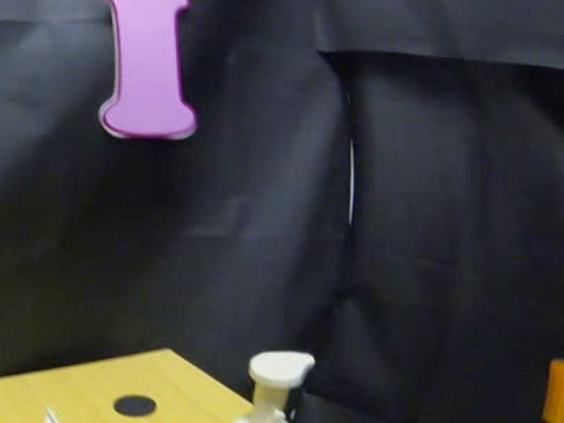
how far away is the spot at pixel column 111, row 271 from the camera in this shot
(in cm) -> 58
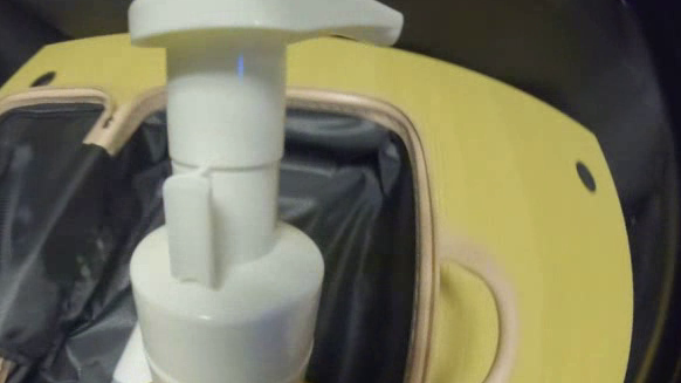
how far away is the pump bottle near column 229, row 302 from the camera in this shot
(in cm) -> 7
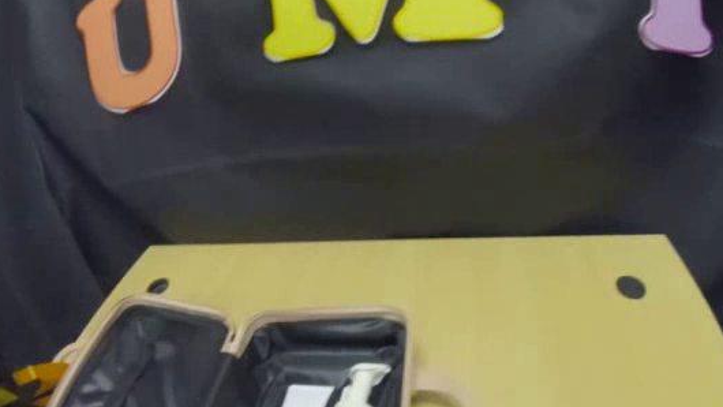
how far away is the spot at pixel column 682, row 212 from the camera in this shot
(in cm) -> 61
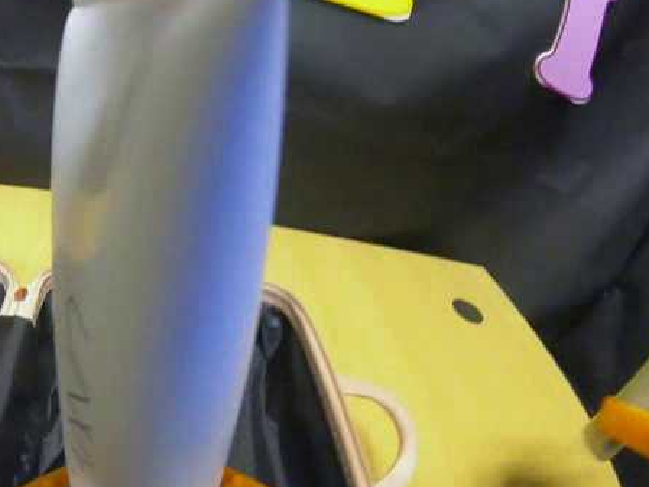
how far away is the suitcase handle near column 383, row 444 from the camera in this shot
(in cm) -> 36
